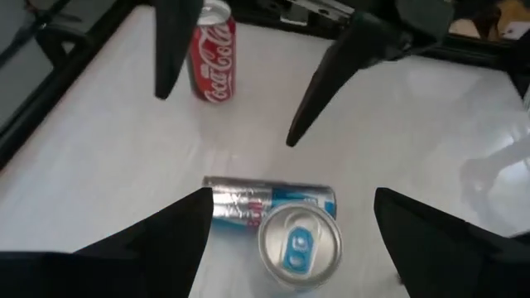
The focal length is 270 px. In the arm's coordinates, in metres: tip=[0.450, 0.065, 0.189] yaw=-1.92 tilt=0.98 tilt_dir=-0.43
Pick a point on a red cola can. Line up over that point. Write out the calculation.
Red cola can: pixel (214, 60)
Where the gripper would land: (274, 241)
Gap right in the picture ≈ -0.062 m
Gap up in the picture ≈ 0.229 m
Picture right, in the arm's axes = (cos(yaw), sin(yaw)) = (cos(-1.92), sin(-1.92)) = (-0.342, -0.940)
Picture up, in the arm's axes = (-sin(yaw), cos(yaw)) = (0.940, -0.342)
Move = gap right · picture right + gap up · picture up = -0.062 · (-0.342, -0.940) + 0.229 · (0.940, -0.342) = (0.236, -0.020) m
Target = tip + move = (0.450, 0.065) + (0.236, -0.020) = (0.686, 0.045) m
Distance to move = √(0.236² + (-0.020)²) = 0.237 m
Already lined up (within 0.02 m)? 0.237 ≥ 0.02, so no
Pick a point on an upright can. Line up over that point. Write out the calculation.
Upright can: pixel (299, 242)
Where the gripper would land: (274, 241)
Gap right in the picture ≈ 0.015 m
Gap up in the picture ≈ 0.000 m
Picture right, in the arm's axes = (cos(yaw), sin(yaw)) = (cos(-1.92), sin(-1.92)) = (-0.342, -0.940)
Picture up, in the arm's axes = (-sin(yaw), cos(yaw)) = (0.940, -0.342)
Move = gap right · picture right + gap up · picture up = 0.015 · (-0.342, -0.940) + 0.000 · (0.940, -0.342) = (-0.005, -0.014) m
Target = tip + move = (0.450, 0.065) + (-0.005, -0.014) = (0.445, 0.051) m
Distance to move = √((-0.005)² + (-0.014)²) = 0.015 m
Already lined up (within 0.02 m)? 0.015 < 0.02, so yes
